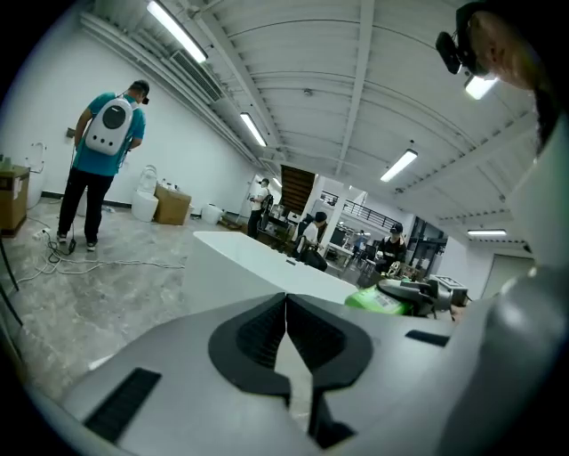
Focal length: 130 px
| the point at (201,163) z distance from camera | 3.17 meters. |
| point-to-point distance the point at (201,163)–the point at (257,133) | 1.76 meters. |
| the point at (229,215) depth from viewpoint | 5.21 meters. |
| the point at (257,133) distance from lens | 2.77 meters. |
| distance camera to the point at (370,229) | 8.49 meters. |
| depth at the point at (175,153) | 2.39 meters. |
| estimated depth of the point at (169,142) | 2.13 meters. |
| the point at (325,172) z distance from camera | 3.95 meters. |
